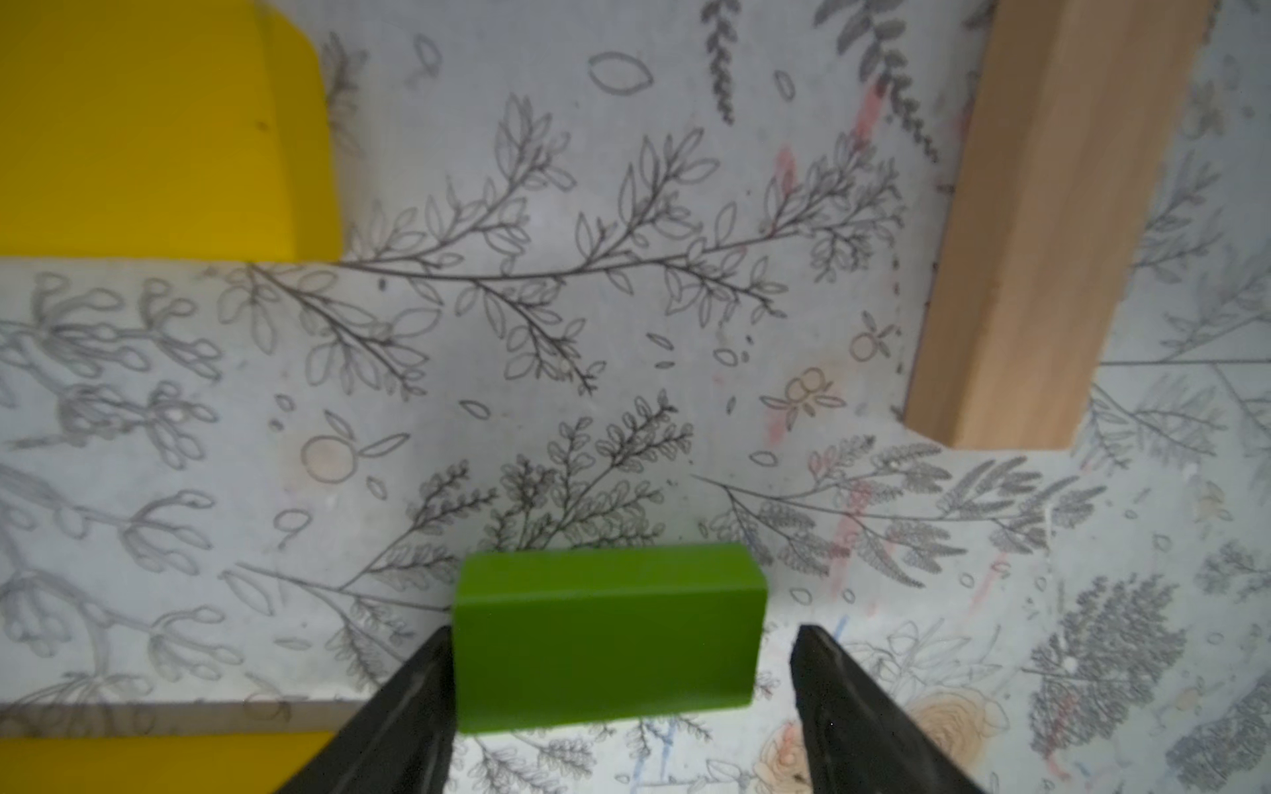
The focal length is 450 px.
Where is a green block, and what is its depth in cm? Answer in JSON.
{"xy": [589, 632], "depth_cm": 8.4}
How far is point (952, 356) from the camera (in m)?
0.088
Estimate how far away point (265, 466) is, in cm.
8.2
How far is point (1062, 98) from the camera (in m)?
0.075
